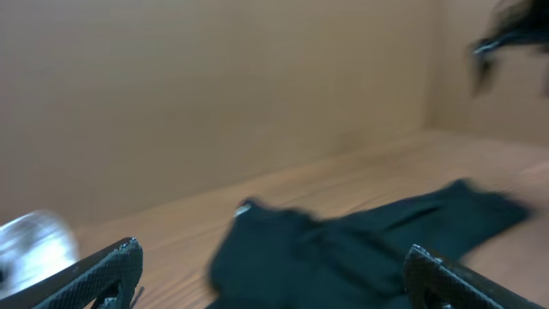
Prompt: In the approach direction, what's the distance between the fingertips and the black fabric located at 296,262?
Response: 22.1 cm.

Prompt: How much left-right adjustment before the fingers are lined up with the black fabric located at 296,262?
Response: 2.9 cm to the right.

